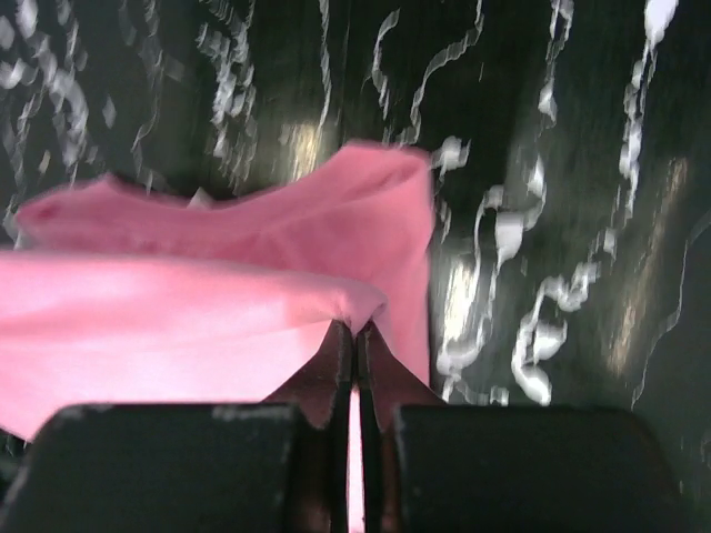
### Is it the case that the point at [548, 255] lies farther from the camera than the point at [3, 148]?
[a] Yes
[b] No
[b] No

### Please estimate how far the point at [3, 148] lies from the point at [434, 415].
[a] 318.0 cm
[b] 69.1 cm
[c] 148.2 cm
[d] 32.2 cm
[d] 32.2 cm

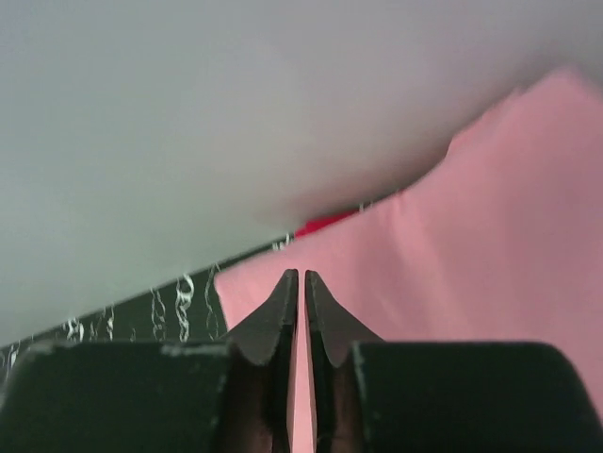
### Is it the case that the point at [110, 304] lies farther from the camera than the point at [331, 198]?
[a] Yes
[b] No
[a] Yes

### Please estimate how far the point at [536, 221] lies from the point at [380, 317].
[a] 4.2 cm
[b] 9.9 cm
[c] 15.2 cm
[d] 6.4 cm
[b] 9.9 cm

